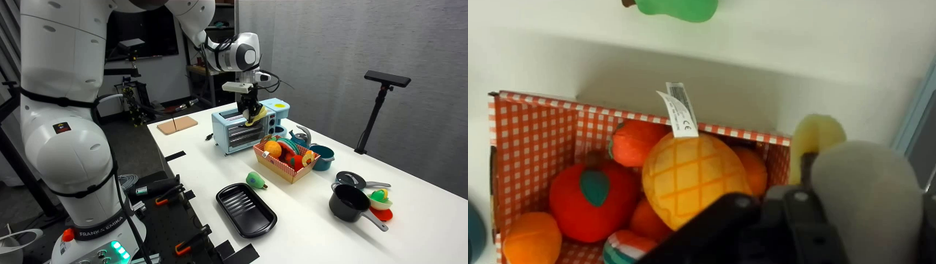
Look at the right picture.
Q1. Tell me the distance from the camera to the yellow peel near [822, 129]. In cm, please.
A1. around 17.4 centimeters

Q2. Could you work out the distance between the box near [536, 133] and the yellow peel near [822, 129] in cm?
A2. around 31.1 centimeters

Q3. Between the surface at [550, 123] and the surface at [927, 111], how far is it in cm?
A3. around 35.7 centimeters

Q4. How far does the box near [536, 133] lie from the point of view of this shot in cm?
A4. around 40.2 centimeters

